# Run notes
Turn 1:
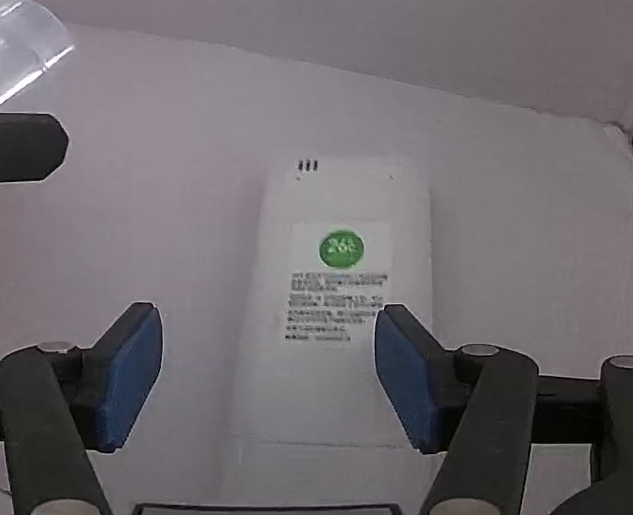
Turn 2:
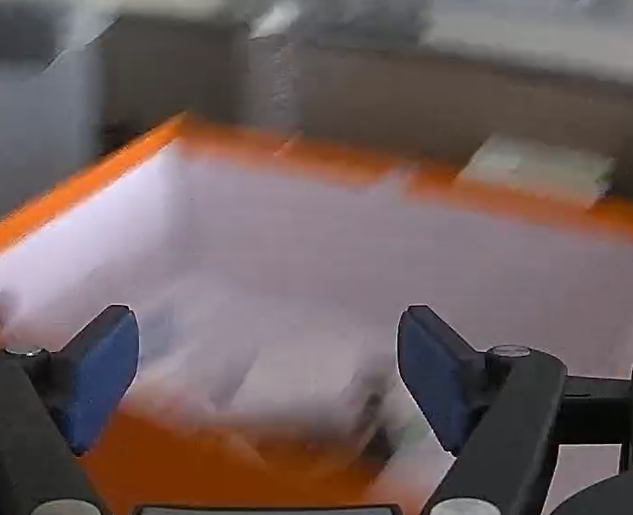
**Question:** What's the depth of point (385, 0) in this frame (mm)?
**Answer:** 464 mm

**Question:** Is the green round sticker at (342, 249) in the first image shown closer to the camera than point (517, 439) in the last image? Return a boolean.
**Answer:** False

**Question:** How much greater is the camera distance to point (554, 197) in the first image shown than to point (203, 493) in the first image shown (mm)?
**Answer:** 36 mm

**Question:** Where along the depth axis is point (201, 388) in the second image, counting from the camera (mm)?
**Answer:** 351 mm

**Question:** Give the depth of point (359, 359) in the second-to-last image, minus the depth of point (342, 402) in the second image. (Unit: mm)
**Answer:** -162 mm

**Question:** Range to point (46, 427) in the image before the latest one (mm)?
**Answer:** 75 mm

